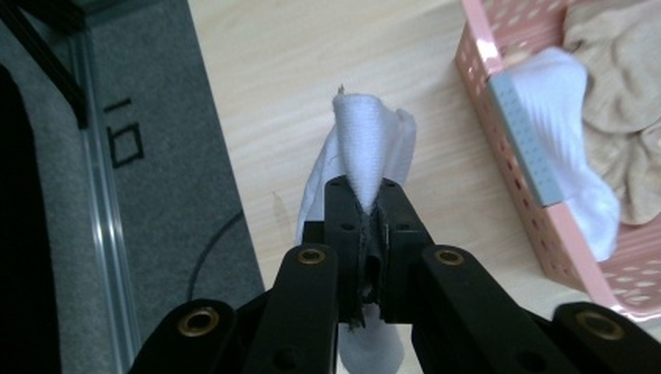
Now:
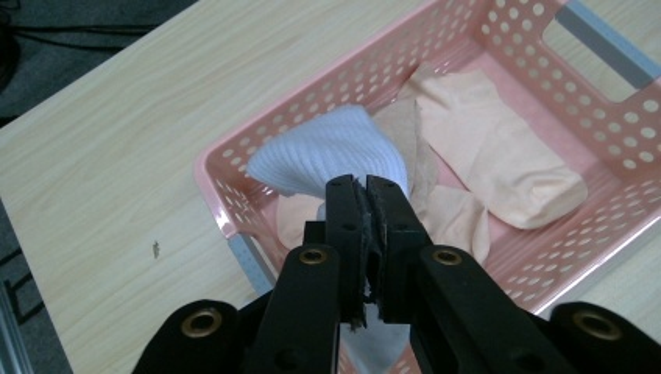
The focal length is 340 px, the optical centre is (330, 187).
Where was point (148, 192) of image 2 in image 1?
[342, 33]
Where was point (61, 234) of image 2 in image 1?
[244, 54]
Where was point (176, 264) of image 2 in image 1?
hidden
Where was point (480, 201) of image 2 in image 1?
out of view
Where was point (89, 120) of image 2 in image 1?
out of view
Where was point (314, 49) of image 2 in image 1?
out of view
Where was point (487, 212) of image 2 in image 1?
out of view
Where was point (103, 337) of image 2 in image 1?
[271, 164]
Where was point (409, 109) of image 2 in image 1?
out of view
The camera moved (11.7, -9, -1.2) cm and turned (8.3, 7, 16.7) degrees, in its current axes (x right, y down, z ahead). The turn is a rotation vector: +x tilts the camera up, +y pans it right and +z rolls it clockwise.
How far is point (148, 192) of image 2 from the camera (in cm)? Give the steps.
Same point in image 1: (342, 33)
Lens distortion: small
With the camera's turn undone = (342, 33) rotated by (-8.3, -7, -16.7) degrees = (265, 96)
Shift in x = 265 - 148 = 117 px
Pixels from centre = 265 - 330 = -65 px
Depth = (focal length * move right - pixels from centre * move ahead) / shift = (340 * 11.7 - (-65) * (-1.2)) / 117 = (3978 - 78) / 117 = 3900 / 117 = 33.3 cm
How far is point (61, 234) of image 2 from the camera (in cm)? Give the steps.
Same point in image 1: (244, 54)
Lens distortion: small
With the camera's turn undone = (244, 54) rotated by (-8.3, -7, -16.7) degrees = (175, 139)
Shift in x = 175 - 61 = 114 px
Pixels from centre = 175 - 330 = -155 px
Depth = (focal length * move right - pixels from centre * move ahead) / shift = (340 * 11.7 - (-155) * (-1.2)) / 114 = (3978 - 186) / 114 = 3792 / 114 = 33.3 cm
